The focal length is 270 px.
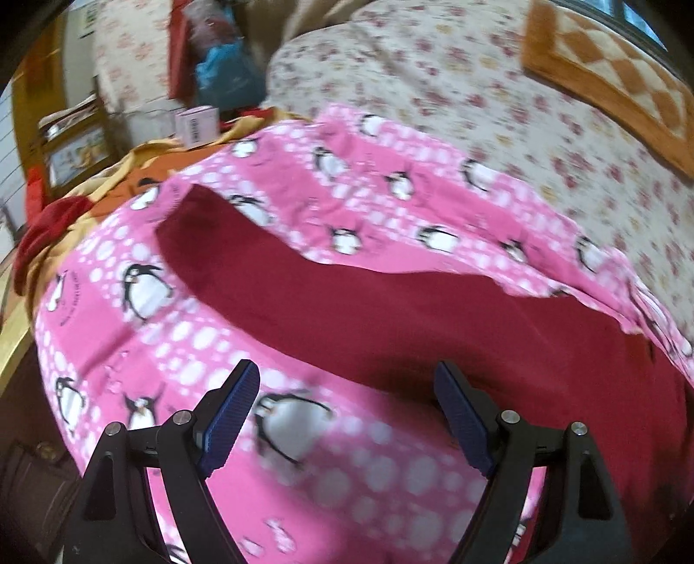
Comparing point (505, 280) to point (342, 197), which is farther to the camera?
point (342, 197)

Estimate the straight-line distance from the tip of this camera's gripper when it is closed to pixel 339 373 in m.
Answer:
0.05

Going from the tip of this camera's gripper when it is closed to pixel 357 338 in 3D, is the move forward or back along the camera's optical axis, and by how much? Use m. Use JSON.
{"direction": "forward", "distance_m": 0.054}

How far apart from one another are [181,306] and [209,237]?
2.80 inches

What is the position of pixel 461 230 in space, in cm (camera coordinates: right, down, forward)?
(15.8, -8.4, 33.8)

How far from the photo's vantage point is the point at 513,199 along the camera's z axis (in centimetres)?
29.0

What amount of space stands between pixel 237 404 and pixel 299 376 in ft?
0.30

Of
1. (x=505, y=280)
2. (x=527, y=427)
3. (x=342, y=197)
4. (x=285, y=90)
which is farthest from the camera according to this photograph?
(x=285, y=90)

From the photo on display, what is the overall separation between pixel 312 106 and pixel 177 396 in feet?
1.83

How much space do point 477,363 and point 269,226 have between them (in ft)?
0.80

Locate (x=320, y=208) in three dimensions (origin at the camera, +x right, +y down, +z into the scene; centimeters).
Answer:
(-3.4, -10.3, 32.4)

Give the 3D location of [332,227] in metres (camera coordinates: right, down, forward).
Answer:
(-0.018, -0.078, 0.319)

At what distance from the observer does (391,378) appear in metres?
0.17

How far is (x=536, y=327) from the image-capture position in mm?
199

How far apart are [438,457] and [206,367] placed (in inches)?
6.82

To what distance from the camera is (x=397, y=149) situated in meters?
0.36

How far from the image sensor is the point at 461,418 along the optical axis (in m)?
0.08

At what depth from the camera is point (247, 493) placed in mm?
114

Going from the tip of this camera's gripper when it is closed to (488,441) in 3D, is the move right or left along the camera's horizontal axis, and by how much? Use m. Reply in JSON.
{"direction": "right", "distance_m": 0.043}

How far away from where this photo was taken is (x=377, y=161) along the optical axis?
1.232 feet

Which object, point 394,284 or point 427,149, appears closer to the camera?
point 394,284

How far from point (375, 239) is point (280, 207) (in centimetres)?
12.1

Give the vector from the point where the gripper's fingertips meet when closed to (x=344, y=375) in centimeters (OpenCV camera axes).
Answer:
(-0.1, 2.2, 4.3)

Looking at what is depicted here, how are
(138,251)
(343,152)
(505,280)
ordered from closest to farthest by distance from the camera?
1. (138,251)
2. (505,280)
3. (343,152)

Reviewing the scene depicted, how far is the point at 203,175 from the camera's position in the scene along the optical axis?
0.25 metres

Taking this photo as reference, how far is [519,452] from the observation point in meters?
0.05

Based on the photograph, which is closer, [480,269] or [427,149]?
[480,269]
